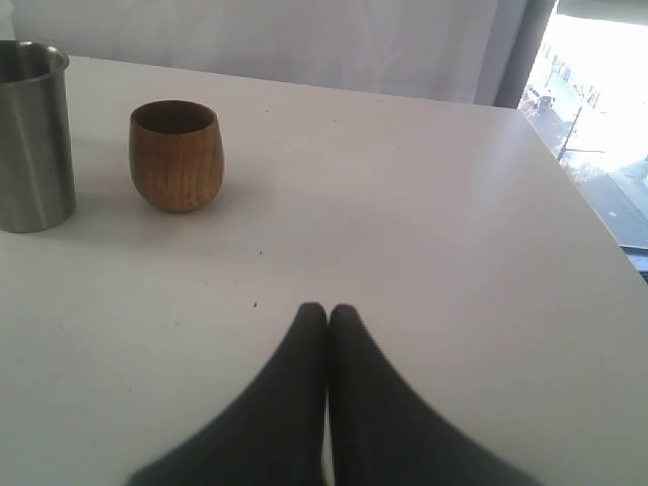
Going by the picture, should the wooden cup be shifted right or left to make it less off-centre?
A. left
B. right
B
If the image is cropped to the columns between its right edge and the wooden cup's center, is the steel tumbler's center inside the crop?
A. yes
B. no
B
Is the left half of the image free of the steel tumbler?
A. yes
B. no
B
